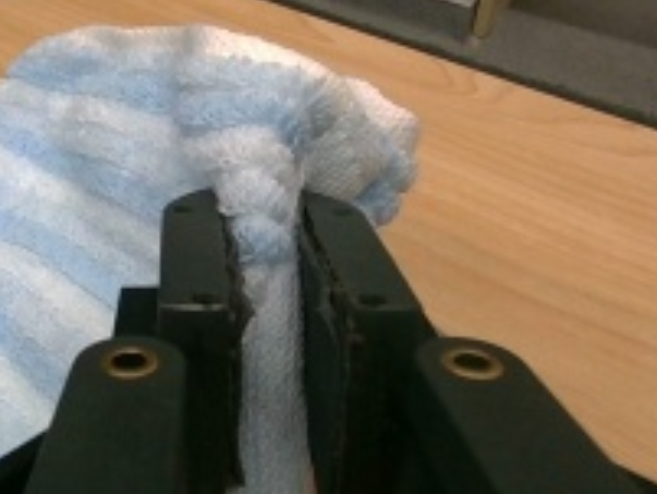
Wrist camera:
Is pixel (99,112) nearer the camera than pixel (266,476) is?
No
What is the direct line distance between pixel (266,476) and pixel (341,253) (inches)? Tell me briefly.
The real-world distance between pixel (266,476) and pixel (341,253) is approximately 1.1 inches.
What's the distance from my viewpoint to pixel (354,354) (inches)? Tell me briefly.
From the lens, pixel (354,354) is about 3.0 inches away.
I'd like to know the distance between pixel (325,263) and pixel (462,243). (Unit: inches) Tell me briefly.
Straight-line distance, pixel (325,263) to pixel (462,243): 8.7 inches.
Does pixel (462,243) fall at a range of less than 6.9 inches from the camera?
No
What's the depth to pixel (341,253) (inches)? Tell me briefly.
The camera is separated from pixel (341,253) by 3.5 inches.
